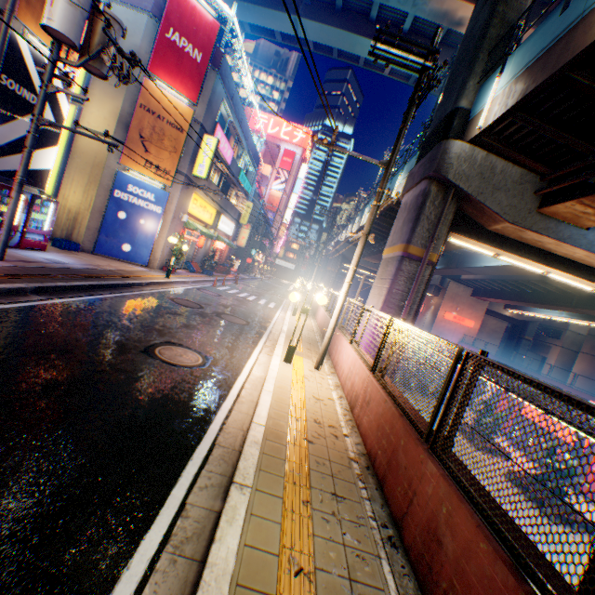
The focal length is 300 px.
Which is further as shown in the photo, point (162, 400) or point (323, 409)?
point (323, 409)

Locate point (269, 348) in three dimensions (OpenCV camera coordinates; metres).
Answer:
(-0.95, 1.71, 10.02)

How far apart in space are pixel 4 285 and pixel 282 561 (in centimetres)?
819

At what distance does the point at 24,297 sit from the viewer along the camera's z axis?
703 centimetres

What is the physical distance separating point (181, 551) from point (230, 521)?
45cm

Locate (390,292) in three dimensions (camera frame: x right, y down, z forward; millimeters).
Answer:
(3891, -213, 12391)

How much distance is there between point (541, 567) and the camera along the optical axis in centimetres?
215

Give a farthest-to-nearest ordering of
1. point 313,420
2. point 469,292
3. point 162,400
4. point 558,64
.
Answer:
point 469,292, point 558,64, point 313,420, point 162,400

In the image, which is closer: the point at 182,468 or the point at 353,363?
the point at 182,468

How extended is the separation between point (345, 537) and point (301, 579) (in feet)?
2.53

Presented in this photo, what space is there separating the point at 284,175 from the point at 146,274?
55.4 metres

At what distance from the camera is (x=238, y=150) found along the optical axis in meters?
26.3

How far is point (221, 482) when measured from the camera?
139 inches

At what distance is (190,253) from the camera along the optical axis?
24078mm

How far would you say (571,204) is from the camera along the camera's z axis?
33.6 ft

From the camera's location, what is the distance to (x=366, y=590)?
263 cm

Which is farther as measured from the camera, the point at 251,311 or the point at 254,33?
the point at 254,33

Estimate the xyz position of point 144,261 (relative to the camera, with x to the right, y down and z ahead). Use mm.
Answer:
(-8627, -2019, 16781)

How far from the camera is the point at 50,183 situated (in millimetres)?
14328

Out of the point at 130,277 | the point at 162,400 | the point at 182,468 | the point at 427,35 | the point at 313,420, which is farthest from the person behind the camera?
the point at 427,35

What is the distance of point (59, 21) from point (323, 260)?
5232cm

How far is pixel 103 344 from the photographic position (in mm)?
6090

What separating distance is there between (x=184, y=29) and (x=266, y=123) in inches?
2146
